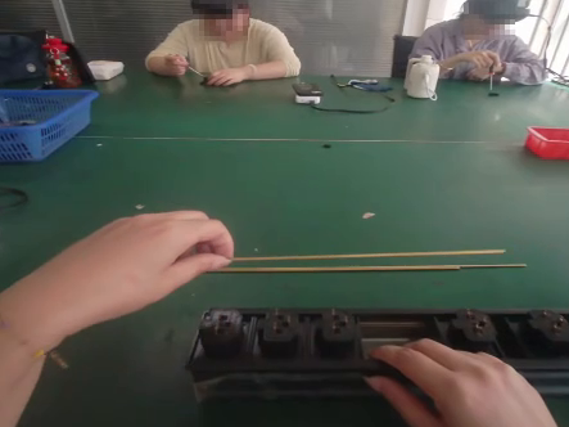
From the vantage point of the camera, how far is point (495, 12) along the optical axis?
117.5cm

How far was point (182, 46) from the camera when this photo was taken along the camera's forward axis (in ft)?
5.04

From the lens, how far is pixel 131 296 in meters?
0.24

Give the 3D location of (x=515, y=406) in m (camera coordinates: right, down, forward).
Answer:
(0.135, 0.144, 0.255)

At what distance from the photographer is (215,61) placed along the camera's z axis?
158.0 centimetres

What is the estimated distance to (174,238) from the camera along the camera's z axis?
0.845 feet

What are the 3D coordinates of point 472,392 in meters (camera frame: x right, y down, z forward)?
(0.109, 0.133, 0.255)

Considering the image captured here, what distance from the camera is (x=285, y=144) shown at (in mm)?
825

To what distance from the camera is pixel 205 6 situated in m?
1.29

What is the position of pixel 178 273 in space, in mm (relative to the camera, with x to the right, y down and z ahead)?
(-64, 46, 269)

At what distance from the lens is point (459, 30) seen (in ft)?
4.49

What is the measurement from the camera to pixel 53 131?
767 mm
